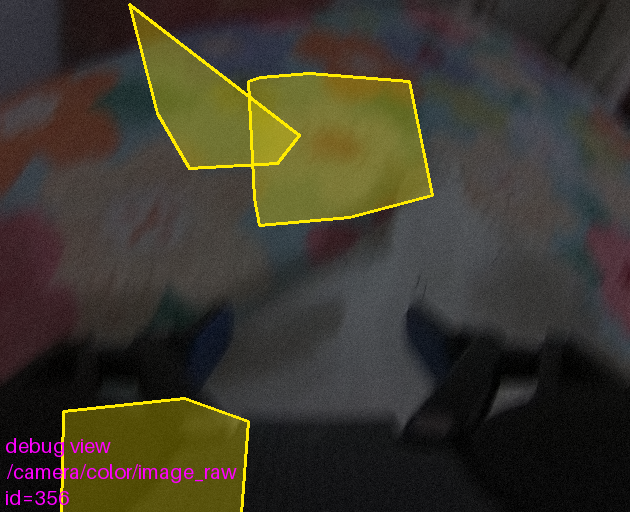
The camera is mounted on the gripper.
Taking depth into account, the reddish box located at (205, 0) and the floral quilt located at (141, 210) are 345 millimeters apart.
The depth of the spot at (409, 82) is 431 millimeters.
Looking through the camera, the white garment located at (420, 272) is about 207 millimeters away.
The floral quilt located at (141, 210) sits 239 millimeters from the camera.
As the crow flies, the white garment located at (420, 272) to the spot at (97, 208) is 207 millimeters.
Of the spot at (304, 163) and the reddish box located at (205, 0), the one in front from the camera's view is the spot at (304, 163).
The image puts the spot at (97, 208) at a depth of 231 millimeters.
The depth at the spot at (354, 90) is 381 millimeters.
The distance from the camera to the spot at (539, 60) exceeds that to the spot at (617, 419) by 647 millimeters.
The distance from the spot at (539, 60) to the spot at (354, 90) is 629 millimeters.
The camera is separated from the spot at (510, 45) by 684 millimeters.
